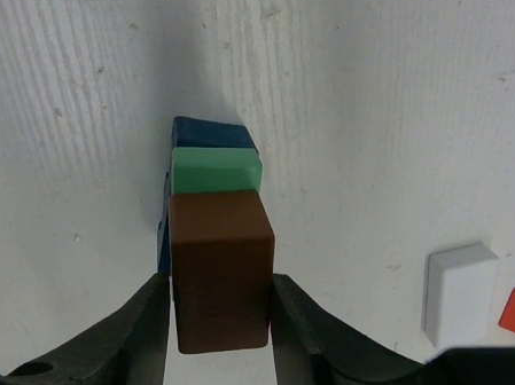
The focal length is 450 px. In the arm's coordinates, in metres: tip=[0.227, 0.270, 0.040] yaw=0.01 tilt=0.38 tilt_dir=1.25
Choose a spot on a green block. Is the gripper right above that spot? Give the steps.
Green block: at (201, 171)
Spot straight below the gripper: (222, 273)
Gap right in the picture ≈ -0.006 m
Gap up in the picture ≈ 0.030 m
Picture right, in the arm's axes = (cos(yaw), sin(yaw)) = (cos(0.01), sin(0.01)) = (1.000, 0.010)
Picture up, in the arm's axes = (-sin(yaw), cos(yaw)) = (-0.010, 1.000)
Move = gap right · picture right + gap up · picture up = -0.006 · (1.000, 0.010) + 0.030 · (-0.010, 1.000) = (-0.006, 0.030) m
New position = tip + move = (0.227, 0.270) + (-0.006, 0.030) = (0.221, 0.300) m
Length of the move = √((-0.006)² + 0.030²) = 0.031 m
Lined up (within 0.02 m)? 0.031 ≥ 0.02, so no
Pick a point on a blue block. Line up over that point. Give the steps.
Blue block: at (190, 132)
Spot straight below the gripper: (222, 273)
Gap right in the picture ≈ -0.007 m
Gap up in the picture ≈ 0.034 m
Picture right, in the arm's axes = (cos(yaw), sin(yaw)) = (cos(0.01), sin(0.01)) = (1.000, 0.010)
Picture up, in the arm's axes = (-sin(yaw), cos(yaw)) = (-0.010, 1.000)
Move = gap right · picture right + gap up · picture up = -0.007 · (1.000, 0.010) + 0.034 · (-0.010, 1.000) = (-0.007, 0.034) m
New position = tip + move = (0.227, 0.270) + (-0.007, 0.034) = (0.220, 0.304) m
Length of the move = √((-0.007)² + 0.034²) = 0.035 m
Lined up already (within 0.02 m)? 0.035 ≥ 0.02, so no
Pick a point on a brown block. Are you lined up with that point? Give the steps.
Brown block: at (221, 234)
Spot straight below the gripper: (222, 273)
Gap right in the picture ≈ -0.002 m
Gap up in the picture ≈ 0.023 m
Picture right, in the arm's axes = (cos(yaw), sin(yaw)) = (cos(0.01), sin(0.01)) = (1.000, 0.010)
Picture up, in the arm's axes = (-sin(yaw), cos(yaw)) = (-0.010, 1.000)
Move = gap right · picture right + gap up · picture up = -0.002 · (1.000, 0.010) + 0.023 · (-0.010, 1.000) = (-0.002, 0.023) m
New position = tip + move = (0.227, 0.270) + (-0.002, 0.023) = (0.225, 0.293) m
Length of the move = √((-0.002)² + 0.023²) = 0.023 m
Lined up (within 0.02 m)? 0.023 ≥ 0.02, so no
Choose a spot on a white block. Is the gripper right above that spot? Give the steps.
White block: at (461, 274)
Spot straight below the gripper: (222, 273)
Gap right in the picture ≈ 0.127 m
Gap up in the picture ≈ -0.048 m
Picture right, in the arm's axes = (cos(yaw), sin(yaw)) = (cos(0.01), sin(0.01)) = (1.000, 0.010)
Picture up, in the arm's axes = (-sin(yaw), cos(yaw)) = (-0.010, 1.000)
Move = gap right · picture right + gap up · picture up = 0.127 · (1.000, 0.010) + (-0.048) · (-0.010, 1.000) = (0.127, -0.047) m
New position = tip + move = (0.227, 0.270) + (0.127, -0.047) = (0.354, 0.223) m
Length of the move = √(0.127² + (-0.047)²) = 0.135 m
Lined up (within 0.02 m)? 0.135 ≥ 0.02, so no
